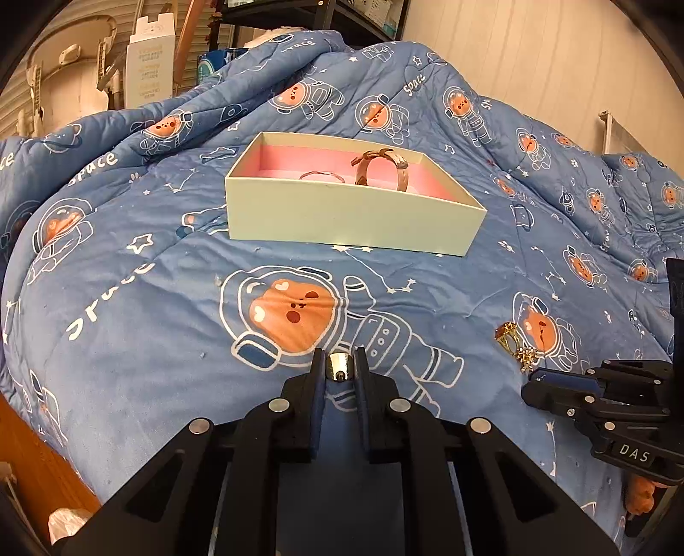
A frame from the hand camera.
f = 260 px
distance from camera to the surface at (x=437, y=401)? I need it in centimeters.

11.1 cm

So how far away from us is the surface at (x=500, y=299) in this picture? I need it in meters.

0.184 m

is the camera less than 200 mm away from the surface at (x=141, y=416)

yes

